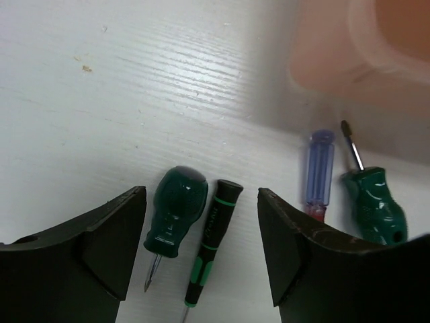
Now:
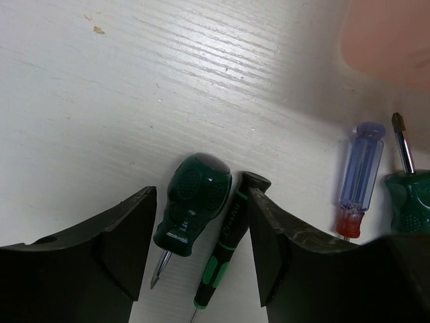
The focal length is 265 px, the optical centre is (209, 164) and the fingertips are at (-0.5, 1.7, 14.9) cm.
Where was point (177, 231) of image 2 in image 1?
[164, 235]
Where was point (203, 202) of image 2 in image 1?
[184, 207]
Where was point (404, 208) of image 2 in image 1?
[358, 201]
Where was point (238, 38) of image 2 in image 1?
[205, 67]
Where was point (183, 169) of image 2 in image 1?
[165, 180]
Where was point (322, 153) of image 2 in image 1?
[285, 159]
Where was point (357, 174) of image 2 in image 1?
[316, 175]
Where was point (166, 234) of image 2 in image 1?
[155, 238]
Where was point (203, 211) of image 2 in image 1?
[185, 216]
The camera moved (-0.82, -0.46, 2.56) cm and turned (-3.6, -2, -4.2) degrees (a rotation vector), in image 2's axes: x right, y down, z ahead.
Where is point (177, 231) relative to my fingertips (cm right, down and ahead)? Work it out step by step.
Match in image 1: (164, 235)
Lens distortion: small
Corrected for the turn = (164, 235) rotated by (3.6, 2, 4.2) degrees = (170, 214)
Parallax in y = 214 − 231 = -17 px
Pixels from centre = 214 − 164 = 50 px
Depth = (focal length × move down − pixels from centre × move ahead) / parallax = (265 × (-0.46) − 50 × 2.56) / (-17) = (-121.9 − 128) / (-17) = -249.9 / (-17) = 14.7 cm
Right of the camera = (x − centre x) × depth / focal length = (177 − 209) × 14.7 / 265 = -1.8 cm
Down from the camera = (y − centre y) × depth / focal length = (231 − 164) × 14.7 / 265 = 3.7 cm
From the fingertips = (right, down, depth) − fingertips = (-1.8, 3.7, 14.7) − (-0.5, 1.7, 14.9) = (-1.3, 2.0, -0.2) cm
If I closed now, would that point be between the fingertips? maybe
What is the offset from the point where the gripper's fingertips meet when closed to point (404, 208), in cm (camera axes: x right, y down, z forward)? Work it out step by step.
Match in image 1: (358, 201)
Lens distortion: small
Corrected for the turn = (358, 201) rotated by (3.6, 2, 4.2) degrees = (367, 196)
Parallax in x = 367 − 404 = -37 px
Pixels from centre = 367 − 209 = 158 px
Depth = (focal length × move right − pixels from centre × move ahead) / parallax = (265 × (-0.82) − 158 × 2.56) / (-37) = (-217.3 − 404.48) / (-37) = -621.78 / (-37) = 16.8 cm
Right of the camera ≈ 12.5 cm
Down from the camera ≈ 2.9 cm
From the fingertips = (right, down, depth) − fingertips = (12.5, 2.9, 16.8) − (-0.5, 1.7, 14.9) = (13.0, 1.2, 1.9) cm
If I closed now, would that point be between the fingertips? no
